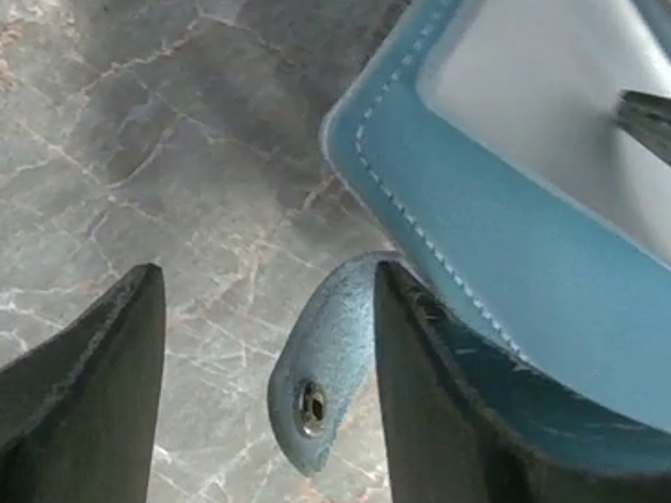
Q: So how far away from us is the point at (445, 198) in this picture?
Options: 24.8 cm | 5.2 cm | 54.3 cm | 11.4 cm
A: 11.4 cm
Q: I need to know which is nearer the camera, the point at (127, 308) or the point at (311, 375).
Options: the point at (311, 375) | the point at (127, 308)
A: the point at (127, 308)
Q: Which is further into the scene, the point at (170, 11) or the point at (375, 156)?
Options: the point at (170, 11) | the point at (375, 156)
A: the point at (170, 11)
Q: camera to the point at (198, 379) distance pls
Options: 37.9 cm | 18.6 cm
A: 18.6 cm
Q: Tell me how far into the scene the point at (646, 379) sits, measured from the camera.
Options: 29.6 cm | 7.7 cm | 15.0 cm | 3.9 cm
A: 15.0 cm
